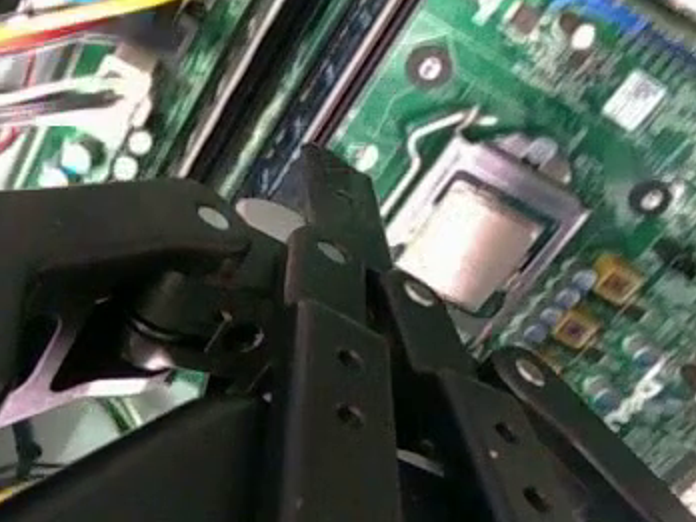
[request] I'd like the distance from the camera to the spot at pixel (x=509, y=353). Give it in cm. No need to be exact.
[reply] I'd say 13 cm.
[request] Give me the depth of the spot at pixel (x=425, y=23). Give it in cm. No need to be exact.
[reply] The spot at pixel (x=425, y=23) sits about 20 cm away.
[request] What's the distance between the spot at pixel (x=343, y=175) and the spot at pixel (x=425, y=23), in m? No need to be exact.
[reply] Around 0.06 m.
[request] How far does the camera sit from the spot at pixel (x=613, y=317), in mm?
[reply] It's 252 mm away.
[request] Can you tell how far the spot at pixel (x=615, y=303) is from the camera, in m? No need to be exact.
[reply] It's 0.25 m away.
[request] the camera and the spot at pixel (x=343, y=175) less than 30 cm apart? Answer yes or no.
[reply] yes
